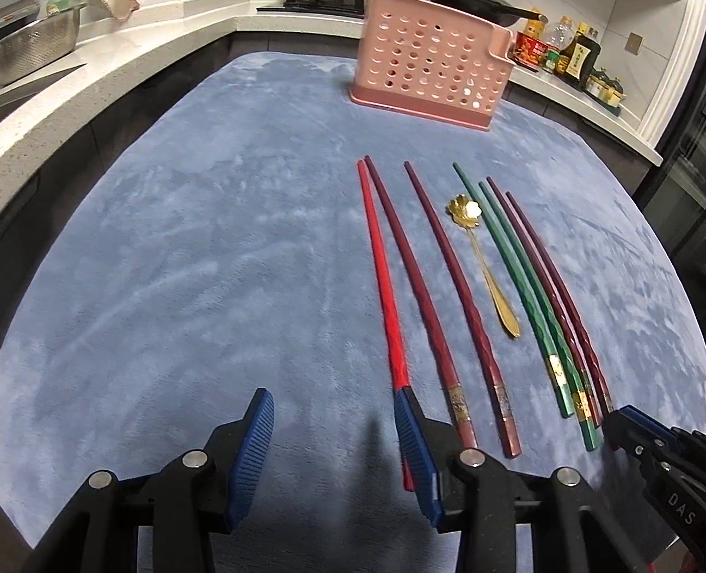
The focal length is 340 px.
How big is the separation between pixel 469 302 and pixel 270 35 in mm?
747

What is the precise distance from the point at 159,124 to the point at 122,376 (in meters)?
0.275

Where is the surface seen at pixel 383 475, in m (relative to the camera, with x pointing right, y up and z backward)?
(0.015, -0.083, -0.131)

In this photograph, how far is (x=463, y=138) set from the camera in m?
0.348

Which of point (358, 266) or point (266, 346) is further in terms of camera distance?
point (358, 266)

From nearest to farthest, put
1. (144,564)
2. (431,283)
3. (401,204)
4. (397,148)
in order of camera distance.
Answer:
(144,564) → (431,283) → (401,204) → (397,148)

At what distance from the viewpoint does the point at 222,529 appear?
57 millimetres

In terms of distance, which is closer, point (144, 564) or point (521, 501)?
point (521, 501)

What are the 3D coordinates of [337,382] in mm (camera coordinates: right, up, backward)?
(-7, -46, -154)

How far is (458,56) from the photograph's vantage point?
0.984 ft

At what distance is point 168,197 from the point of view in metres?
0.212

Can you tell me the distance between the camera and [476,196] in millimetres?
270

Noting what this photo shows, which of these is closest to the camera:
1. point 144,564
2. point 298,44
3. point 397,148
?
point 144,564

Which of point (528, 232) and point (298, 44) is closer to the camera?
point (528, 232)

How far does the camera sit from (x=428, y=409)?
153mm

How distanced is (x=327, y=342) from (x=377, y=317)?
32mm

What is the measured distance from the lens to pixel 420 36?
0.284 meters

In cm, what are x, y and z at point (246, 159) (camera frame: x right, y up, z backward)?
(-8.6, 10.6, -25.1)

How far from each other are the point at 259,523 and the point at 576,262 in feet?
0.991

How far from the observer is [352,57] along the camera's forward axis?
638 millimetres

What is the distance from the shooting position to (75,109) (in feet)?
0.680

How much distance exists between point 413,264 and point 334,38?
675mm

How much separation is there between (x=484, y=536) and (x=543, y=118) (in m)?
0.710
